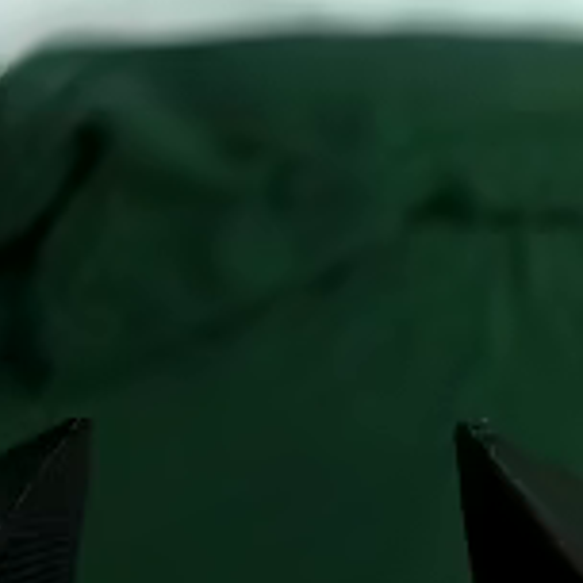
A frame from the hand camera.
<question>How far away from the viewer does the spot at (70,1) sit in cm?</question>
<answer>33.9 centimeters</answer>
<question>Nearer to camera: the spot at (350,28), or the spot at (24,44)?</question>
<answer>the spot at (24,44)</answer>
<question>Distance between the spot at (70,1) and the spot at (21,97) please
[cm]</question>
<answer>4.3 centimeters</answer>
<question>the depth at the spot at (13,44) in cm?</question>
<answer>32.4 centimeters</answer>
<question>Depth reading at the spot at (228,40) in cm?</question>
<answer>36.7 centimeters</answer>
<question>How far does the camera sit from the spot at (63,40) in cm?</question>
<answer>33.3 centimeters</answer>
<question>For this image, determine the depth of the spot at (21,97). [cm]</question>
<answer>32.5 centimeters</answer>
